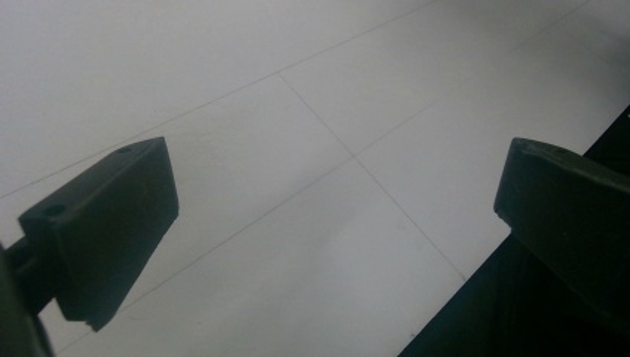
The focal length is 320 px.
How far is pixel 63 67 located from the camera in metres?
0.227

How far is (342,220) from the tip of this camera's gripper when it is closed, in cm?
10.4

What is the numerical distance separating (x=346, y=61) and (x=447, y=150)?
111 millimetres

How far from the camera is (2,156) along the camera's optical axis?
191 millimetres

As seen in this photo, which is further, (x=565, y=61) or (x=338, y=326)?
(x=565, y=61)

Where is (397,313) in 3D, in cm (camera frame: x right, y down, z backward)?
(4.7, 7.7, -18.5)

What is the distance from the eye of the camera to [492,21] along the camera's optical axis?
0.333 m

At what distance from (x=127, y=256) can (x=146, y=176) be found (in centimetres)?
1.8

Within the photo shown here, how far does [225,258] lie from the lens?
18.4 centimetres

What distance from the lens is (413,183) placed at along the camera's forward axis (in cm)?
22.8

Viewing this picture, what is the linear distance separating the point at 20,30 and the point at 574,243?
341 millimetres

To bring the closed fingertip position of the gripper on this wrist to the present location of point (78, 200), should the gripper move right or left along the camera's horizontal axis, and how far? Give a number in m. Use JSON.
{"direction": "left", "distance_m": 0.048}

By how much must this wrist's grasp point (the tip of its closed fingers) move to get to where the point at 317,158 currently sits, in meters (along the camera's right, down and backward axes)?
(-0.003, -0.010, -0.117)

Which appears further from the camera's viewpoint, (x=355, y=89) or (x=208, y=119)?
(x=355, y=89)

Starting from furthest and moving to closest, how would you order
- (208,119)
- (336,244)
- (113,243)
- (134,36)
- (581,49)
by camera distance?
(581,49)
(134,36)
(208,119)
(336,244)
(113,243)

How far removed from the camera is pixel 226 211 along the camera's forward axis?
197mm

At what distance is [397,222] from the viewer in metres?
0.212

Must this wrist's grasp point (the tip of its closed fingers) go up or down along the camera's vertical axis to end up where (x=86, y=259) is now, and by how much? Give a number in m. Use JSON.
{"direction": "down", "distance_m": 0.019}

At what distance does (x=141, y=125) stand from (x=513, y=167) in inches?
8.52

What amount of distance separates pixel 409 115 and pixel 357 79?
5.2cm

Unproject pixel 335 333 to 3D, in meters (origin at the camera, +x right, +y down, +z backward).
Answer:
(0.011, 0.084, -0.175)

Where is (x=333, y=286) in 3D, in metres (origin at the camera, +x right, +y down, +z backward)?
(0.011, 0.062, -0.186)

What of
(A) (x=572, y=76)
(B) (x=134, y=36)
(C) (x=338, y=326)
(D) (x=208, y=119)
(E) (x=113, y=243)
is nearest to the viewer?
(E) (x=113, y=243)

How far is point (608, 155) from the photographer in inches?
10.62

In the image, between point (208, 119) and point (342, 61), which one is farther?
point (342, 61)

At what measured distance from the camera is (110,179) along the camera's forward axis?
6.3cm

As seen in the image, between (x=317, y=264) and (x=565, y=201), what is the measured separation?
0.462 ft
